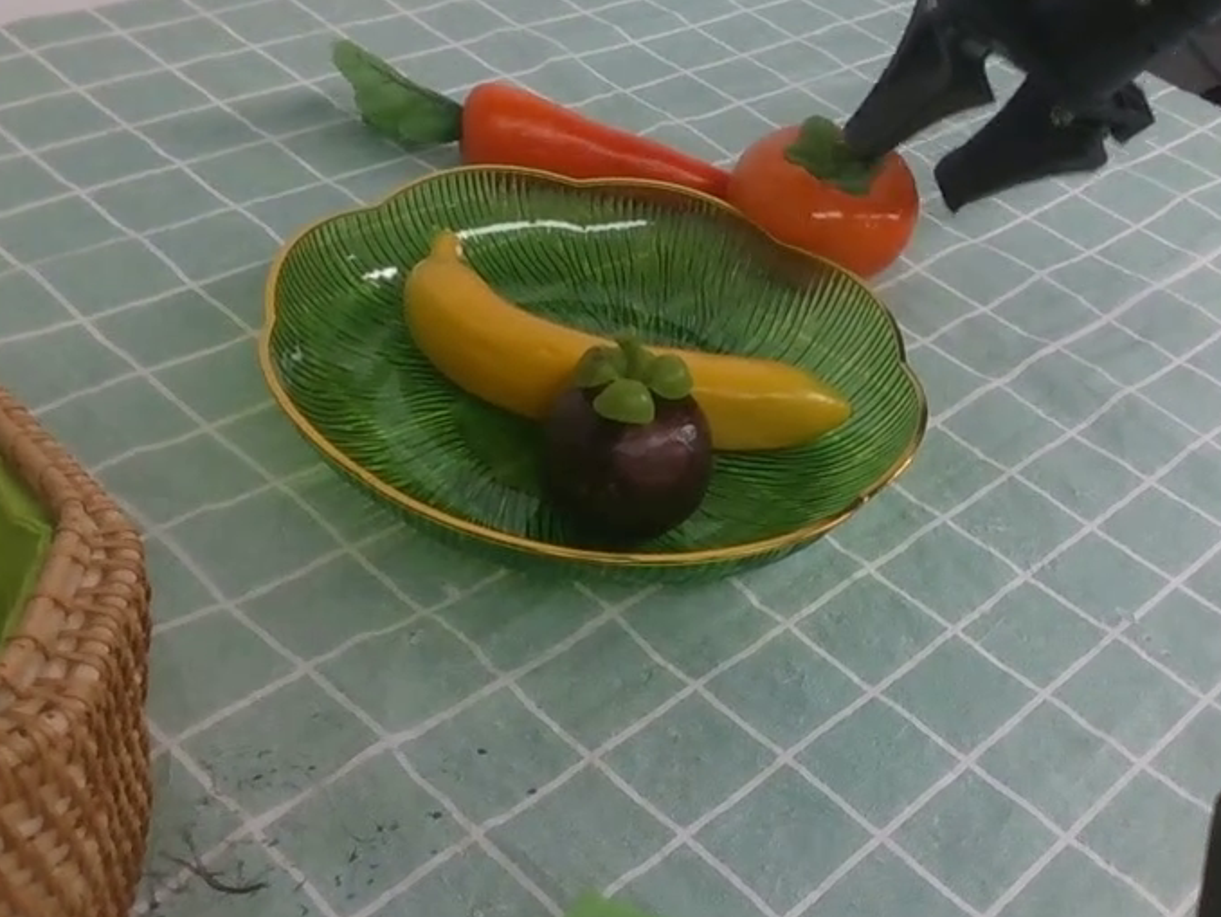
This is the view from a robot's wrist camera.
If the mangosteen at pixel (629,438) and the green plate at pixel (629,258) were moved into a crowded drawer, which would need the smaller clear patch, the mangosteen or the green plate at pixel (629,258)?
A. the mangosteen
B. the green plate
Answer:
A.
Does the mangosteen need a bigger clear spot on the shelf than the green plate at pixel (629,258) before the robot sets it down?
A. no
B. yes
Answer:
A.
